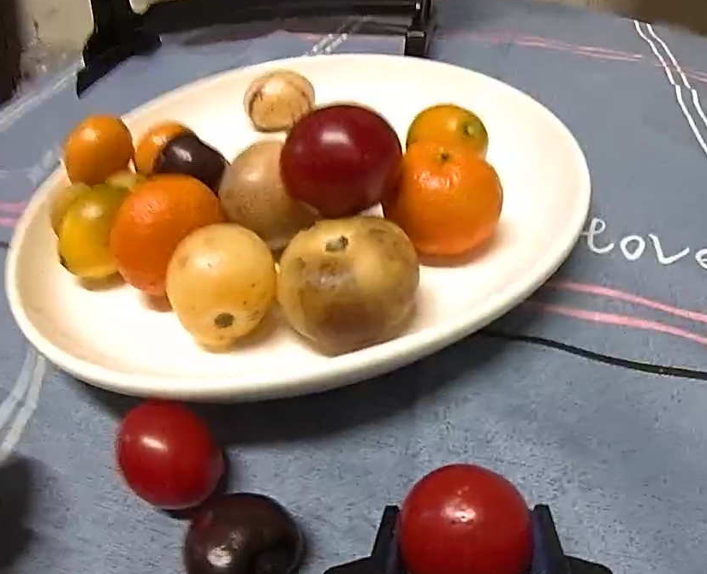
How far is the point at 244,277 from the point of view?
15.9 cm

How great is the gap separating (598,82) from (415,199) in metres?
0.255

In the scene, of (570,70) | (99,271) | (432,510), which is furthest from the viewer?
(570,70)

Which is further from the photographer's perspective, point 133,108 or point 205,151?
point 133,108

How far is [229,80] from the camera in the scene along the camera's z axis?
0.308 m

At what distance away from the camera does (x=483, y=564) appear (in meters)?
0.093

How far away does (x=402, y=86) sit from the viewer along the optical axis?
296mm

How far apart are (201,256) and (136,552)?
0.090m

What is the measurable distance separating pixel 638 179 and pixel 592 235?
0.064 m

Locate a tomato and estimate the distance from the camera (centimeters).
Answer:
(465, 531), 9.5 centimeters

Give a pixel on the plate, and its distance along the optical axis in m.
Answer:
[517,234], 0.199 m

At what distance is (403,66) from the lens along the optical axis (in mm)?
299

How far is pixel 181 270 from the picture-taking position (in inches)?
6.41

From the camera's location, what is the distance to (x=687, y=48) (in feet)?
1.400

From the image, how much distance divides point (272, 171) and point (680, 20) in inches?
41.66

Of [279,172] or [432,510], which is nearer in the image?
[432,510]

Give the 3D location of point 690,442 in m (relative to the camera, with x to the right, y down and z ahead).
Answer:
(0.103, 0.046, 0.133)

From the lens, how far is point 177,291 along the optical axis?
0.164m

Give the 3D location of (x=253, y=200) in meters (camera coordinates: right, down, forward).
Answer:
(-0.037, -0.032, 0.190)
